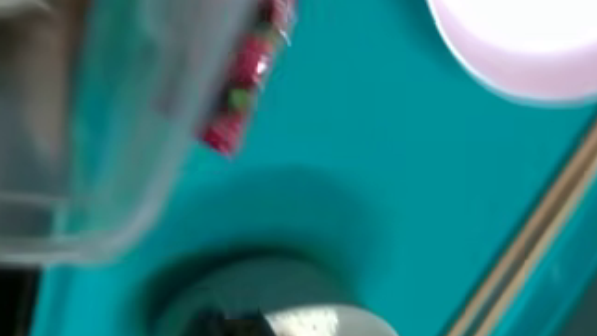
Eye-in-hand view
Operator: How far back from the lens is pixel (x=342, y=58), in cm?
Robot: 24
Operator: How far does the camera sit from pixel (x=499, y=6), in cm?
Robot: 24
Operator: farther from camera: pixel (x=178, y=51) or pixel (x=332, y=97)?
Robot: pixel (x=332, y=97)
Operator: How distant is pixel (x=332, y=97) from pixel (x=388, y=223), in cm?
Robot: 8
